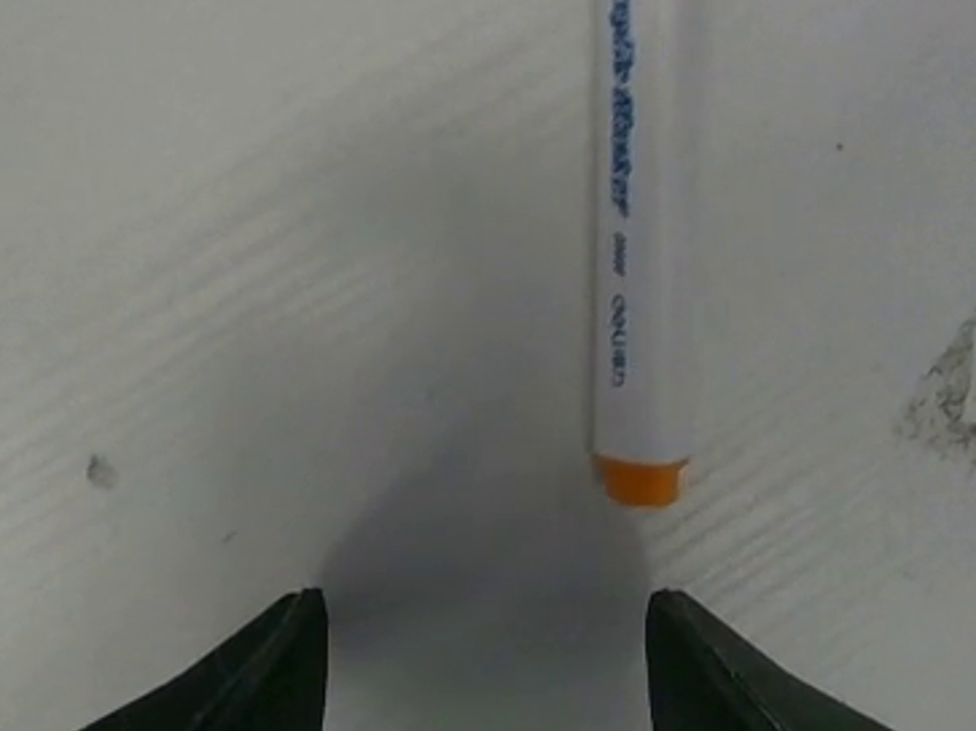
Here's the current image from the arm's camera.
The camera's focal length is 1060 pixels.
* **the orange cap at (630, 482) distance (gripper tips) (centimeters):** 2.4
